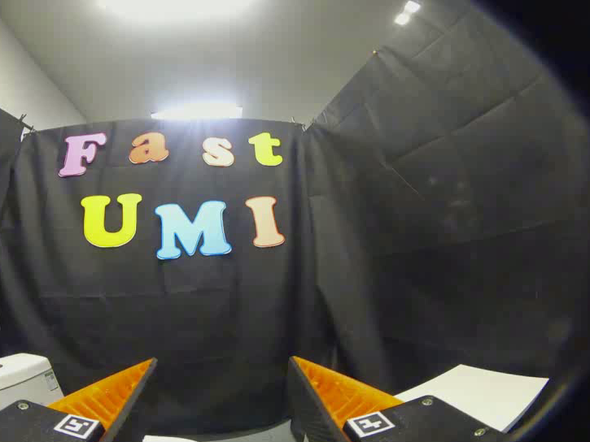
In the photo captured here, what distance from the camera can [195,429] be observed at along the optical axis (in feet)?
2.786

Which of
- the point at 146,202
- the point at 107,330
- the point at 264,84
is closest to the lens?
the point at 107,330

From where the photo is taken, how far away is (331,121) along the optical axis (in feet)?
4.173

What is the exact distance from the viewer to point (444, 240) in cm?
69.9

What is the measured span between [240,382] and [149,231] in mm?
981

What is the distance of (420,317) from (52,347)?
1573mm

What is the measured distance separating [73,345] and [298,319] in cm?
114.5

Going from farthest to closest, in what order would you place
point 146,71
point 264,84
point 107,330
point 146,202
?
point 264,84 > point 146,71 > point 146,202 > point 107,330

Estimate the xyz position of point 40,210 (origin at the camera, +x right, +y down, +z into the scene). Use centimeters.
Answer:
(-124.2, -10.2, 84.3)

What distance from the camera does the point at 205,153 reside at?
1352 mm

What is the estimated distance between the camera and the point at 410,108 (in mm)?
795

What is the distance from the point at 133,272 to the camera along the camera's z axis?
1.018 metres

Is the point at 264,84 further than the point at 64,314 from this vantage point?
Yes

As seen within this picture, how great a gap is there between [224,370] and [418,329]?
0.906 m

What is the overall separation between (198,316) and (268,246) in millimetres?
523

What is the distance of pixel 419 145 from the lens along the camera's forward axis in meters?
0.786

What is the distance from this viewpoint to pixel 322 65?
2211 millimetres

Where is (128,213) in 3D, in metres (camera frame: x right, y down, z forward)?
(-0.799, -0.059, 1.089)

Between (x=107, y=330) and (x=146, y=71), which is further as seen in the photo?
(x=146, y=71)

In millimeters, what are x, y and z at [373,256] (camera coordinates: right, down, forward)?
(308, 147, 978)

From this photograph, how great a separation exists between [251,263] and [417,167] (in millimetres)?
889

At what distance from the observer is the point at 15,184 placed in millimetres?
757
